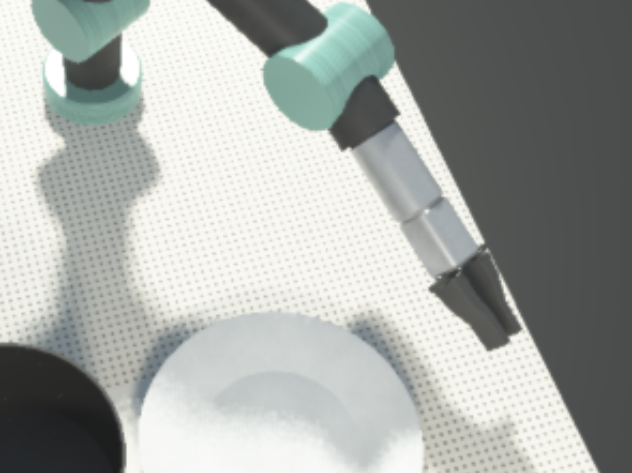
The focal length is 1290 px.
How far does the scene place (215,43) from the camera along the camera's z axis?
141.1 centimetres

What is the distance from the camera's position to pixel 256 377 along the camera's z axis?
1.199 metres

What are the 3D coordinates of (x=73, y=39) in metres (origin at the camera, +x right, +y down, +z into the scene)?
(-0.233, -0.190, 1.220)

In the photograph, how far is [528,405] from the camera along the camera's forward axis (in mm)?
1226

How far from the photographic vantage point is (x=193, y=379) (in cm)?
118.1

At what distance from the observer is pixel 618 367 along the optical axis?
2.096 meters

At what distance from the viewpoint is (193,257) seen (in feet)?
4.143

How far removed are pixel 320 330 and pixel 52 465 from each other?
0.275 metres

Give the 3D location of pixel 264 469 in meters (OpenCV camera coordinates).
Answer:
(-0.046, 0.206, 1.153)

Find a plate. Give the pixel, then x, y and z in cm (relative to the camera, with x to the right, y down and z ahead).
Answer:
[281, 446], at (-3.1, 18.7, 116.7)

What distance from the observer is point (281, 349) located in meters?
1.211

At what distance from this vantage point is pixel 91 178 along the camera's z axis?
4.254 ft
